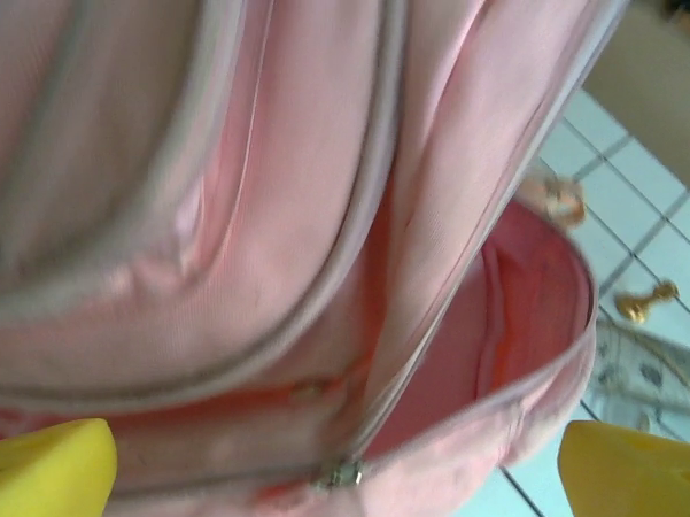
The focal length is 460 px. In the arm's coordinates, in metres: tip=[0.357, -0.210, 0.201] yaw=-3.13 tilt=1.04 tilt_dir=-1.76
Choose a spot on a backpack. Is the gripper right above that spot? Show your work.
Backpack: pixel (248, 252)
Where the gripper would land: (276, 478)
Offset right in the image ≈ -0.022 m
Offset up in the image ≈ 0.042 m
Image right, in the arm's axes = (cos(yaw), sin(yaw)) = (cos(-3.13), sin(-3.13)) = (-1.000, -0.012)
Image up, in the arm's axes = (-sin(yaw), cos(yaw)) = (0.012, -1.000)
Move = offset right · image right + offset up · image up = -0.022 · (-1.000, -0.012) + 0.042 · (0.012, -1.000) = (0.023, -0.042) m
Goal = tip + move = (0.357, -0.210) + (0.023, -0.042) = (0.380, -0.252) m
Distance to move = √(0.023² + (-0.042)²) = 0.048 m
Lined up (within 0.02 m)? 0.048 ≥ 0.02, so no
